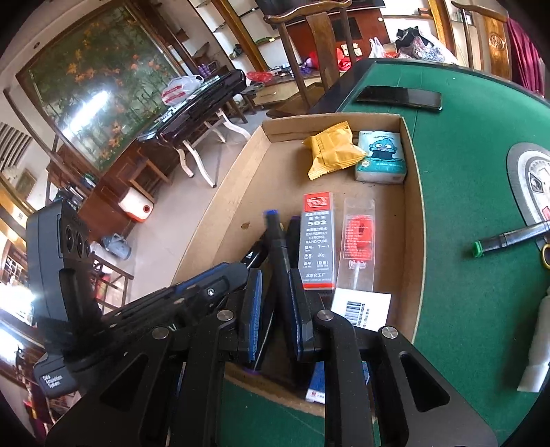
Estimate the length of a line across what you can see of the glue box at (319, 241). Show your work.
True span ≈ 2.7 cm
Endpoints: (299, 241), (334, 241)
Span in the image = 334 - 299 = 35 px
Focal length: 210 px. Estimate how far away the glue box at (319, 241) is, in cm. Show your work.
Depth = focal length · true span / span in the image = 210 · 2.7 / 35 = 16.2 cm
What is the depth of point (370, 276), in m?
0.148
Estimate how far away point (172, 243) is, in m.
1.671
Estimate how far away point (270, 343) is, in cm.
15.4
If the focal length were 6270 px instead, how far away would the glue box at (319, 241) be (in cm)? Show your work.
Depth = focal length · true span / span in the image = 6270 · 2.7 / 35 = 483.7 cm
